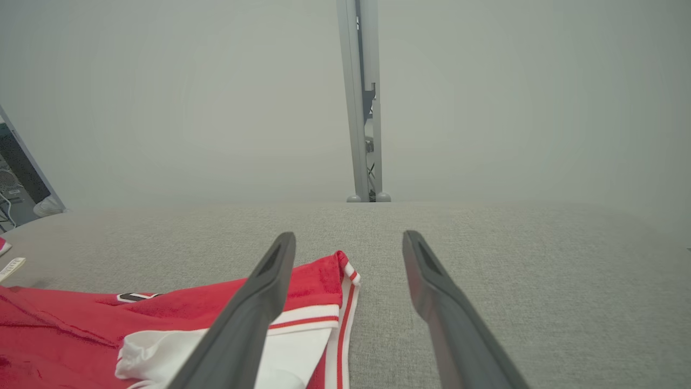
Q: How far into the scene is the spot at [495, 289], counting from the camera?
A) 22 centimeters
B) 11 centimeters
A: A
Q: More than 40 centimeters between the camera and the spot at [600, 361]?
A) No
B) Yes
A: A
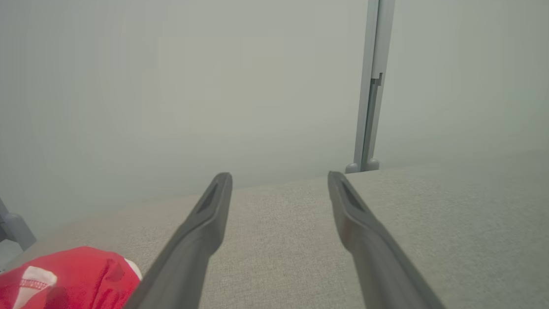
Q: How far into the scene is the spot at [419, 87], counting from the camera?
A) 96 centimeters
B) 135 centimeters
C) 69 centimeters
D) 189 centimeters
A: C
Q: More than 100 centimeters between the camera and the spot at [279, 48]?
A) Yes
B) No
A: B
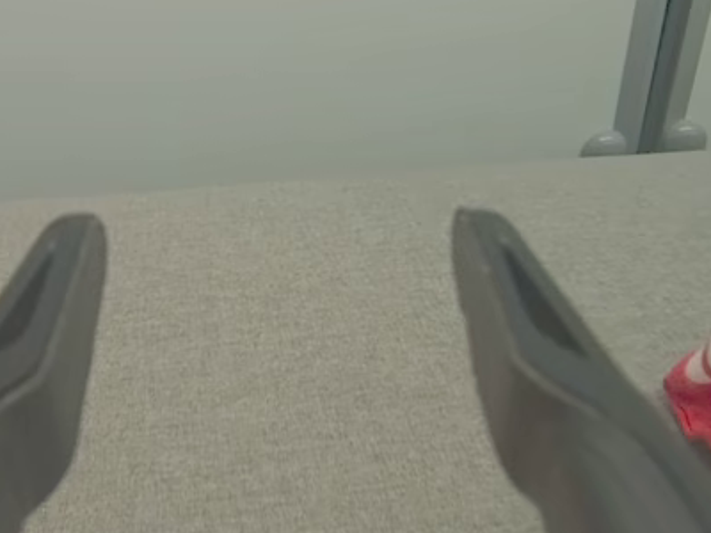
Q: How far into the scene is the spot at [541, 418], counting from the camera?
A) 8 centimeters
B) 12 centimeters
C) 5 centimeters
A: A
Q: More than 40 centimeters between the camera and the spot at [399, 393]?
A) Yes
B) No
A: B
